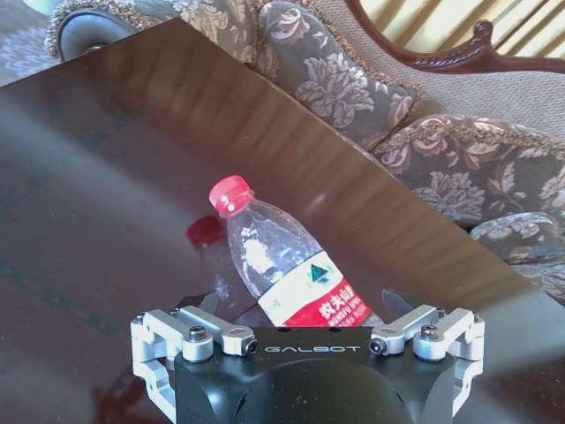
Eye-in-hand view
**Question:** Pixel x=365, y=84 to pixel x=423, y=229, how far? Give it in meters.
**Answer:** I get 1.01 m.

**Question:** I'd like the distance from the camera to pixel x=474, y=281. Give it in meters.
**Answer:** Estimated at 0.47 m.

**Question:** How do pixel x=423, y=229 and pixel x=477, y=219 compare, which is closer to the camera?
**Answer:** I'd say pixel x=423, y=229.

